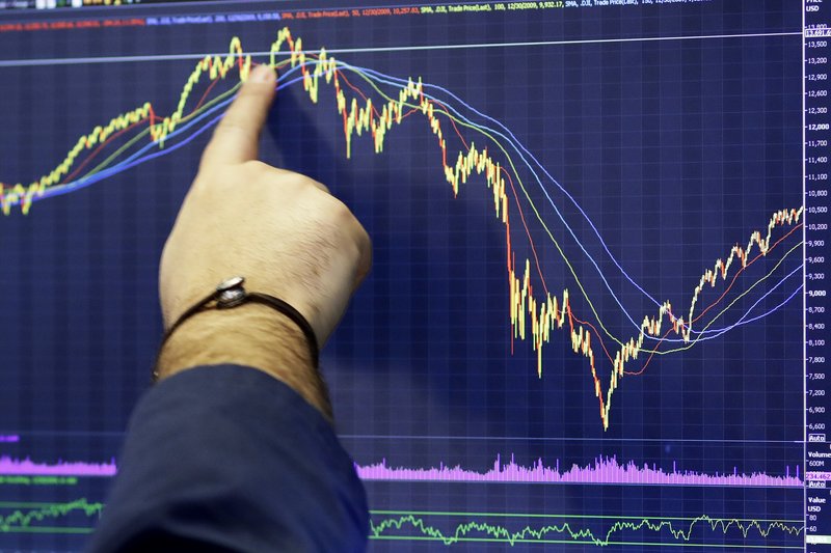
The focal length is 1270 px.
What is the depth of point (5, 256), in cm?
86.0
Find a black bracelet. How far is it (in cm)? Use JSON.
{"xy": [235, 299], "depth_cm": 60.2}
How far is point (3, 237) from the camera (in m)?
0.86
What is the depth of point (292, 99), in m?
0.83
